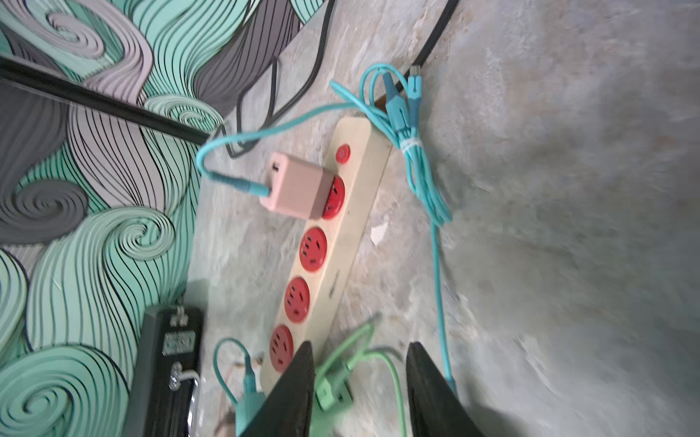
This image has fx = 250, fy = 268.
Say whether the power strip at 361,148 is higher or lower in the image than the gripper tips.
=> higher
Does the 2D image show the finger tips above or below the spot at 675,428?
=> above
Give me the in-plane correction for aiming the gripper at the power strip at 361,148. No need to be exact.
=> right: 0 centimetres; up: 5 centimetres
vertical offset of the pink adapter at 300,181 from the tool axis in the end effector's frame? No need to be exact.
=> up: 3 centimetres
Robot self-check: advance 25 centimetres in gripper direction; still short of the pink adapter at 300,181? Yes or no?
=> no
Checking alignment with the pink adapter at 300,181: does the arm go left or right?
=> left
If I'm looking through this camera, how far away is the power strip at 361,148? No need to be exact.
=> approximately 19 centimetres
